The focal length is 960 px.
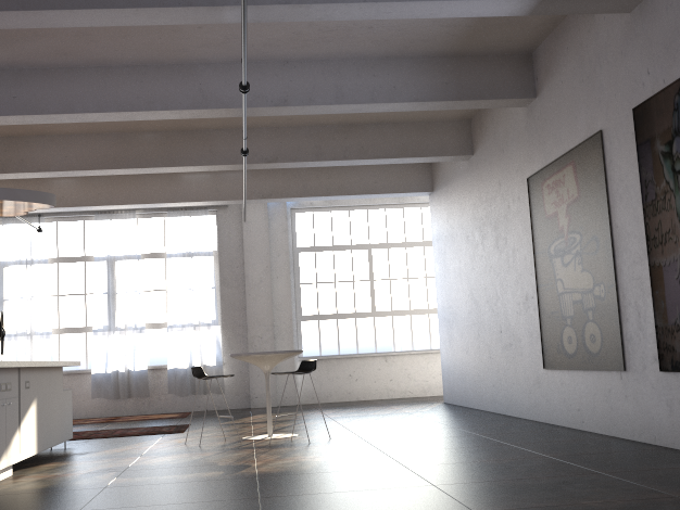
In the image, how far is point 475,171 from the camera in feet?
43.0

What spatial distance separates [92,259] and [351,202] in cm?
506

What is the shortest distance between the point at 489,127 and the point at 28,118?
18.6 ft

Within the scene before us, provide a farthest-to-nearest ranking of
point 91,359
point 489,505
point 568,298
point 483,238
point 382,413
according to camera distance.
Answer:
point 91,359 > point 382,413 > point 483,238 > point 568,298 > point 489,505

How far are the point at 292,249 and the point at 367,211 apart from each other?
166cm

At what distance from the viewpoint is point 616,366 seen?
8.47m

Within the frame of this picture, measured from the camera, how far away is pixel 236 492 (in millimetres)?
6379

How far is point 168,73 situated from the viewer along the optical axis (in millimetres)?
9938

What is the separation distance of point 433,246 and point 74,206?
5.93 meters

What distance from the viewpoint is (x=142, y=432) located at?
41.8 feet

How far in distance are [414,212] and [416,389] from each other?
3.45m

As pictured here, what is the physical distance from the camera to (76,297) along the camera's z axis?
18.0m

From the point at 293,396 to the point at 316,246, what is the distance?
2.91m

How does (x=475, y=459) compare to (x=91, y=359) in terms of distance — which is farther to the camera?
(x=91, y=359)

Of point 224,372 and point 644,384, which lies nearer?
point 644,384

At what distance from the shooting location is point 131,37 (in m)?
9.08

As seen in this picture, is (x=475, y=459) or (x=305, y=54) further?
(x=305, y=54)

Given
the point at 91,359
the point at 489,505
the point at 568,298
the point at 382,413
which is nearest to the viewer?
the point at 489,505

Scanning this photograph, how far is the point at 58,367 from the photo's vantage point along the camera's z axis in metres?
10.2

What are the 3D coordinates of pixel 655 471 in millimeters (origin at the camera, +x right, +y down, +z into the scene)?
(2013, 1379, 6210)

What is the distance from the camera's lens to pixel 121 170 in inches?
503

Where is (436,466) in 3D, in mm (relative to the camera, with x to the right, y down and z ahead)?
(712, 1560, 7185)

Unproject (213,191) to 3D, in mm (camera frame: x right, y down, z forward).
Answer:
(-2063, -1038, 15619)
